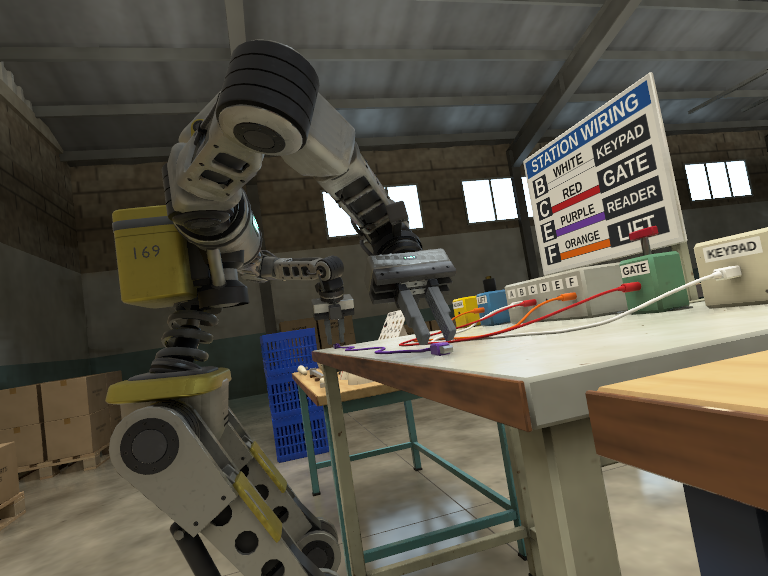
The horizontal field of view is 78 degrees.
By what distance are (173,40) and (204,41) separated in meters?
0.399

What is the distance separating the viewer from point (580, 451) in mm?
315

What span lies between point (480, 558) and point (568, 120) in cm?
1027.0

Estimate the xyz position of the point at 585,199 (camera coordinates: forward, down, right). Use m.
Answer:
(1.074, -0.201, 0.459)

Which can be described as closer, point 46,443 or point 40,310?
point 46,443

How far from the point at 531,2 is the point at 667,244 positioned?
752.6cm

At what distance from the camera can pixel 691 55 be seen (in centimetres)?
892.1

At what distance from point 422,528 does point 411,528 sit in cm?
5.0

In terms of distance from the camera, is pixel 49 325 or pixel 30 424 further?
pixel 49 325

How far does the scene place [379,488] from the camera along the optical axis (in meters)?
2.638

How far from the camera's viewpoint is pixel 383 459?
3196 mm

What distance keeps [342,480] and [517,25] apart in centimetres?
805.3

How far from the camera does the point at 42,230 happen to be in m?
6.772

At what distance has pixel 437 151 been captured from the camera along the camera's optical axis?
32.860 feet

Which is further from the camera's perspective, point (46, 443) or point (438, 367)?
point (46, 443)

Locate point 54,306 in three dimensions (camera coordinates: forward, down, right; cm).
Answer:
(683.5, 26.8, -477.1)

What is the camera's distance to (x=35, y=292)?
20.673ft

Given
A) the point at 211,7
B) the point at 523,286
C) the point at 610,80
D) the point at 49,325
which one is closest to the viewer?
the point at 523,286

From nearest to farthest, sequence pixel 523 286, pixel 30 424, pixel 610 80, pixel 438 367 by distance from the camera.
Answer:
pixel 438 367 < pixel 523 286 < pixel 30 424 < pixel 610 80

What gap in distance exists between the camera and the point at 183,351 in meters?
0.851

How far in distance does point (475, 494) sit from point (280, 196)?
302.47 inches

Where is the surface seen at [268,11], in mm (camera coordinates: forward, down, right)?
(6353, -3721, -1554)

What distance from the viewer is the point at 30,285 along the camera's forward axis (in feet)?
20.296
